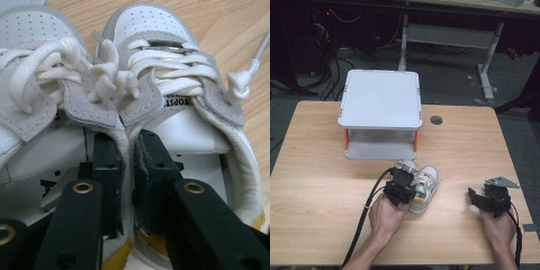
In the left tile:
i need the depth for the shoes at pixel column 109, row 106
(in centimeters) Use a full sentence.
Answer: The estimated depth of the shoes at pixel column 109, row 106 from the camera is 9.1 centimeters.
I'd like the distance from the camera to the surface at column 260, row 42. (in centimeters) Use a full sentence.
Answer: Looking through the camera, the surface at column 260, row 42 is about 22.0 centimeters away.
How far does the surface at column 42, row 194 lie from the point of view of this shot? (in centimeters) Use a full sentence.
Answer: The estimated depth of the surface at column 42, row 194 from the camera is 9.1 centimeters.
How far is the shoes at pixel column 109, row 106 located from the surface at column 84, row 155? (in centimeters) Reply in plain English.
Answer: Straight-line distance, the shoes at pixel column 109, row 106 to the surface at column 84, row 155: 2.1 centimeters.
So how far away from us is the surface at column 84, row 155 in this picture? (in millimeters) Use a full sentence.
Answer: The camera sees the surface at column 84, row 155 at a depth of 92 millimeters.
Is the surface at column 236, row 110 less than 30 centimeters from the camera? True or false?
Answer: True
